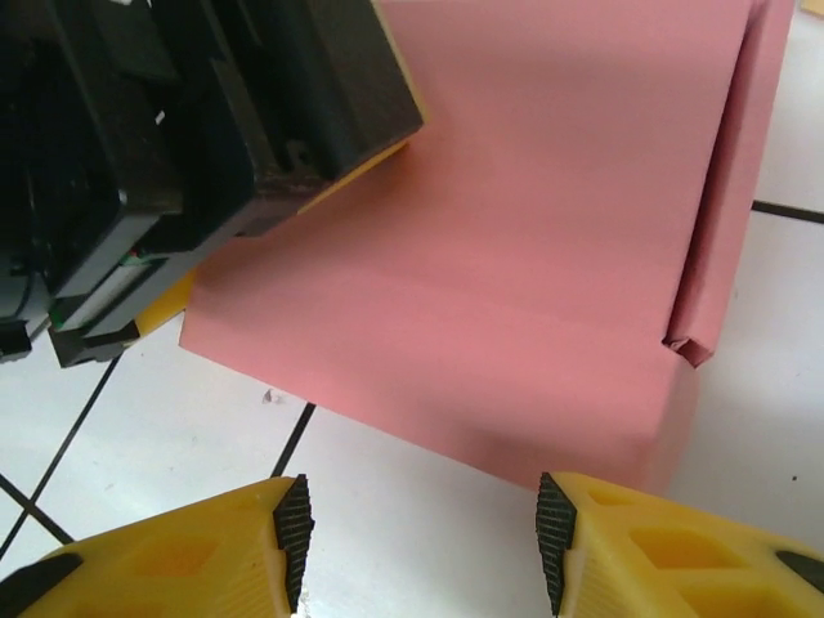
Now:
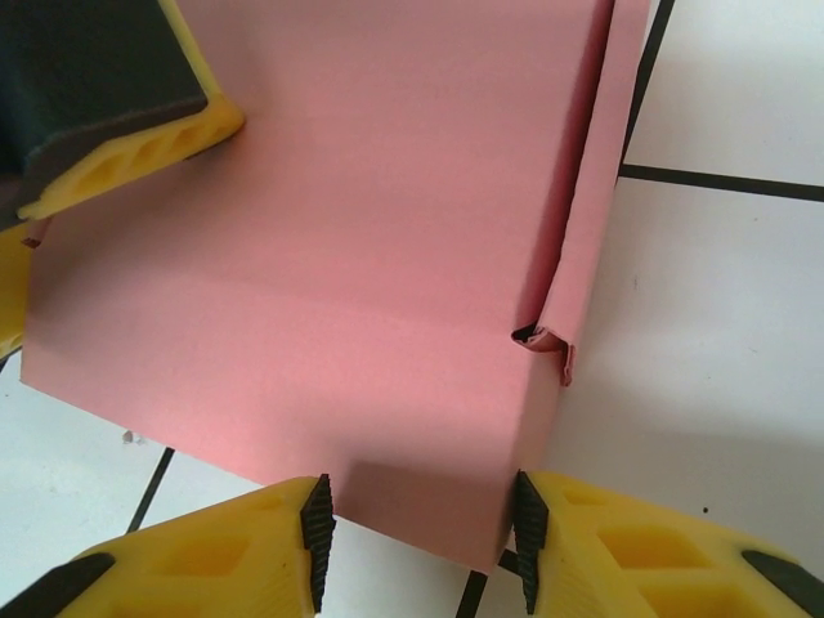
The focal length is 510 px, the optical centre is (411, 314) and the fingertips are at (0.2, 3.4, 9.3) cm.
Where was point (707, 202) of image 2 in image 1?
[794, 232]
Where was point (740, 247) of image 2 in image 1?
[823, 271]
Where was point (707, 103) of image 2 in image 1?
[801, 148]
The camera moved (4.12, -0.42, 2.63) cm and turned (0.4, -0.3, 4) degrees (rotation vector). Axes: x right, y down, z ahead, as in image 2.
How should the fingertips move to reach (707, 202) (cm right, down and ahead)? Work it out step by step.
In image 1: (794, 232)
Lens distortion: small
Without the rotation = (794, 232) rotated by (-0.4, 0.3, -4) degrees = (791, 209)
Parallax in x = 791 − 707 = 84 px
Pixels from centre = 791 − 411 = 380 px
Depth = (focal length × move right − pixels from centre × move ahead) ÷ parallax = (510 × 4.12 − 380 × 2.63) ÷ 84 = (2101.2 − 999.4) ÷ 84 = 1101.8 ÷ 84 = 13.1 cm
Right of the camera = (x − centre x) × depth ÷ focal length = (707 − 411) × 13.1 ÷ 510 = 7.6 cm
Down from the camera = (y − centre y) × depth ÷ focal length = (202 − 314) × 13.1 ÷ 510 = -2.9 cm
From the fingertips = (right, down, depth) − fingertips = (7.6, -2.9, 13.1) − (0.2, 3.4, 9.3) = (7.4, -6.3, 3.8) cm
Between the fingers? no
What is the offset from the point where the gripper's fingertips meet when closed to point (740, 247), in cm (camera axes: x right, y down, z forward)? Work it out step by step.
In image 1: (823, 271)
Lens distortion: small
Without the rotation = (823, 271) rotated by (-0.4, 0.3, -4) degrees = (823, 246)
Parallax in x = 823 − 740 = 83 px
Pixels from centre = 823 − 411 = 412 px
Depth = (focal length × move right − pixels from centre × move ahead) ÷ parallax = (510 × 4.12 − 412 × 2.63) ÷ 83 = (2101.2 − 1083.56) ÷ 83 = 1017.64 ÷ 83 = 12.3 cm
Right of the camera = (x − centre x) × depth ÷ focal length = (740 − 411) × 12.3 ÷ 510 = 7.9 cm
Down from the camera = (y − centre y) × depth ÷ focal length = (247 − 314) × 12.3 ÷ 510 = -1.6 cm
From the fingertips = (right, down, depth) − fingertips = (7.9, -1.6, 12.3) − (0.2, 3.4, 9.3) = (7.7, -5.0, 3.0) cm
Between the fingers? no
